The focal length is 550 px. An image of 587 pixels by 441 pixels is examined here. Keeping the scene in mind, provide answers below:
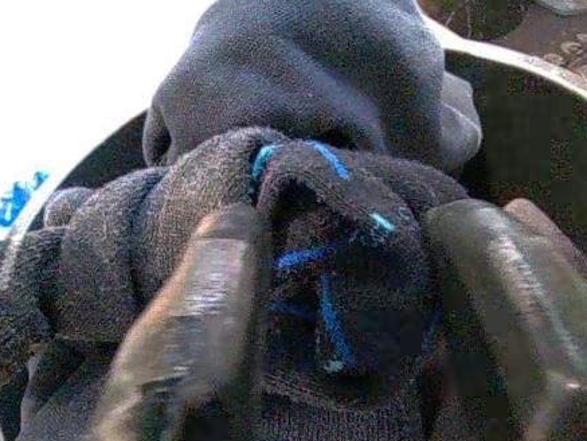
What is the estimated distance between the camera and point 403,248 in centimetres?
9.3

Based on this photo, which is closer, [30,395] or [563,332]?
[563,332]

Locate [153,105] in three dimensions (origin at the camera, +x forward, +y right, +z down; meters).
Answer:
(0.174, -0.045, -0.037)

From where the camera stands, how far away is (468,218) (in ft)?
0.281

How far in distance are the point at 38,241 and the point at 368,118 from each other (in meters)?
0.102

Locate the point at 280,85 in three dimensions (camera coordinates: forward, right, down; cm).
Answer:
(15.8, -0.4, -3.9)

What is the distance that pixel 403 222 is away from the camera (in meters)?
0.095

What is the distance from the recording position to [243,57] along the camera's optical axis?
16.0 cm

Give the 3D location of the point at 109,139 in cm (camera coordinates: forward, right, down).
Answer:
(30.9, -10.5, -4.6)

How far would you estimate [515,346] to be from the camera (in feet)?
0.209

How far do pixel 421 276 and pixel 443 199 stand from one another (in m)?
0.036

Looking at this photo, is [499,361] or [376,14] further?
[376,14]

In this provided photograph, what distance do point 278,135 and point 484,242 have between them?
0.066 meters

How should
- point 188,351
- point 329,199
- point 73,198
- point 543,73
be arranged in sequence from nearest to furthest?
point 188,351 < point 329,199 < point 73,198 < point 543,73

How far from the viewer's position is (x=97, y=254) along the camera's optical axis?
0.423 ft

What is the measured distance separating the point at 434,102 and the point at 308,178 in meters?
0.106

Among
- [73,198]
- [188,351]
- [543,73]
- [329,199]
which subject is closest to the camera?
[188,351]

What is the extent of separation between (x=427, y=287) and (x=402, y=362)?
0.71 inches

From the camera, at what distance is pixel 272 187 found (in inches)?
4.10

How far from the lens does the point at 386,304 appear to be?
99 mm

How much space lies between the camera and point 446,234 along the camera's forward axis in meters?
0.088

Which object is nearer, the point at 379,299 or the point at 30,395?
the point at 379,299
